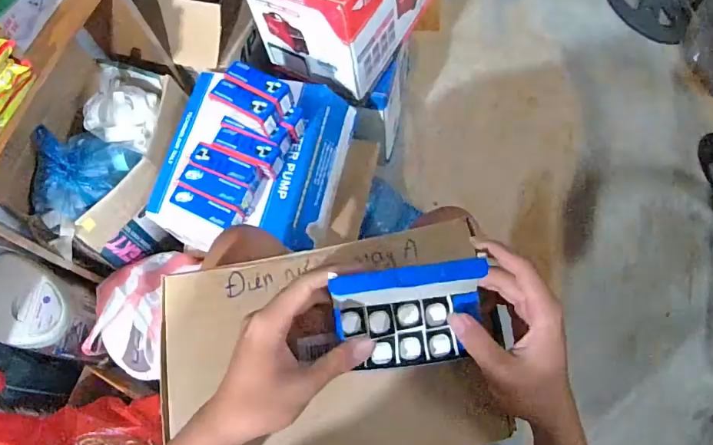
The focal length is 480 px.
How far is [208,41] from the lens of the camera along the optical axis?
2.836 feet

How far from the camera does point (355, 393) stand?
0.379m

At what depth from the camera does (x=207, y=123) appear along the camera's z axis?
31.64 inches

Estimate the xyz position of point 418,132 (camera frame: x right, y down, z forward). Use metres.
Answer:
(0.170, -0.232, 1.234)

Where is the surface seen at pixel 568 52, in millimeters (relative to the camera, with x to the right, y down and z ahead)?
(708, -495, 1332)

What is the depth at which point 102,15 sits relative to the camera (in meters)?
0.850

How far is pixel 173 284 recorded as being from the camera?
424 millimetres

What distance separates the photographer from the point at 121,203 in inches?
31.30

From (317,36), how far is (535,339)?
0.652 m

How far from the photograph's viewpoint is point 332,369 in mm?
322

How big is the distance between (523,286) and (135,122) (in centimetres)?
77.8

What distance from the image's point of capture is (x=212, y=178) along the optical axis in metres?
0.736

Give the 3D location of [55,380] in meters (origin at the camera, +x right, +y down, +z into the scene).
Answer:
(-0.627, 0.375, 0.845)

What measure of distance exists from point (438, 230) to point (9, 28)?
710 millimetres

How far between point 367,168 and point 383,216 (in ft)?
0.374

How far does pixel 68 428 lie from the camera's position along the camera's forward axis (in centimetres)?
78.6
